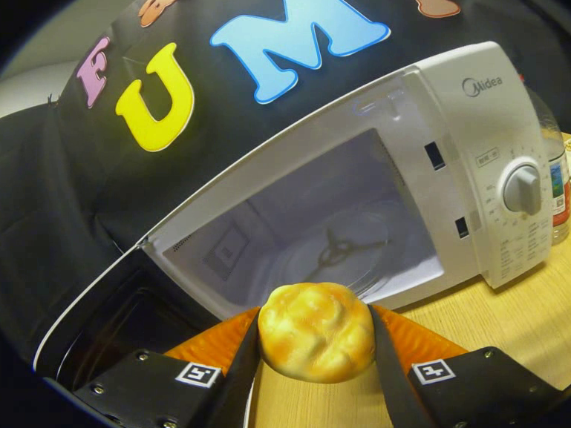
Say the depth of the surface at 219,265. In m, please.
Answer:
approx. 0.300 m
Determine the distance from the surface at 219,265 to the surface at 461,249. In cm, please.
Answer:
approx. 27.2 cm
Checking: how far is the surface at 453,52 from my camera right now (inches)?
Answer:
approx. 3.1 in
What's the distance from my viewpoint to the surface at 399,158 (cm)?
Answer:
approx. 13.2 cm
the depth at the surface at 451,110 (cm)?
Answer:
approx. 9.9 cm
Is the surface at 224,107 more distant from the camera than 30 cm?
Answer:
yes
